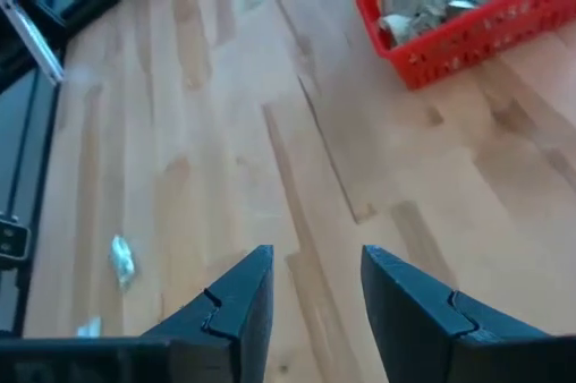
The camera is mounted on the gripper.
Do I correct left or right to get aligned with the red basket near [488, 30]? right
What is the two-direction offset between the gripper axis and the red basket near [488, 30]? right 11.7 centimeters and up 7.7 centimeters
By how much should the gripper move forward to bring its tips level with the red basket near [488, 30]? 16.5 centimeters
